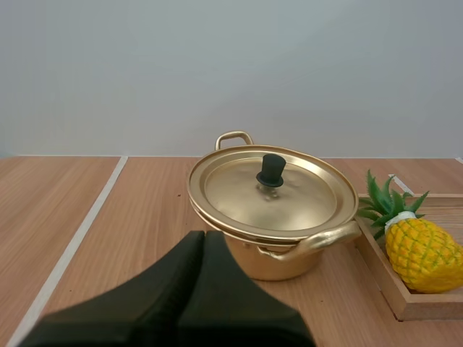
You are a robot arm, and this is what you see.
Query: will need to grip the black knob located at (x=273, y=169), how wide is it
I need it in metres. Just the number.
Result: 0.021
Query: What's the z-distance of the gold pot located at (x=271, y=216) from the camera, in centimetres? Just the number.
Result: 24.6
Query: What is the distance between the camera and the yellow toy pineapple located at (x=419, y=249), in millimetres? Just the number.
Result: 237
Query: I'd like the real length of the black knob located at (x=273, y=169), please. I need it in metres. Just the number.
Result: 0.032
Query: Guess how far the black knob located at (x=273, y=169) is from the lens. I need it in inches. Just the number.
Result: 10.7
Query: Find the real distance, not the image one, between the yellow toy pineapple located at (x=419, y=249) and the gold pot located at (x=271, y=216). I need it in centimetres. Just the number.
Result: 12.8
